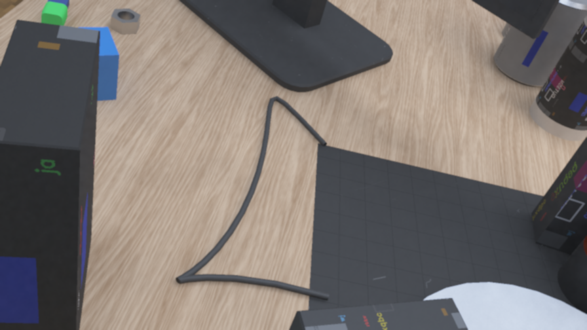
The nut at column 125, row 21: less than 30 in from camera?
Yes
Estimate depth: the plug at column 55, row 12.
23.0 in
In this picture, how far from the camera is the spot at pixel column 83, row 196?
11.8 in
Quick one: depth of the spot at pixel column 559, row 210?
19.9 in
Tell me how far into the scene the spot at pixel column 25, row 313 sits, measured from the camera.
12.7 in
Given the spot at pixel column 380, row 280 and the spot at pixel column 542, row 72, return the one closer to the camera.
The spot at pixel column 380, row 280
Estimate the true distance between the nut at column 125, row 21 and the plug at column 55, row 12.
2.5 in
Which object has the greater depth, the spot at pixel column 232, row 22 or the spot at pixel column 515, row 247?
The spot at pixel column 232, row 22
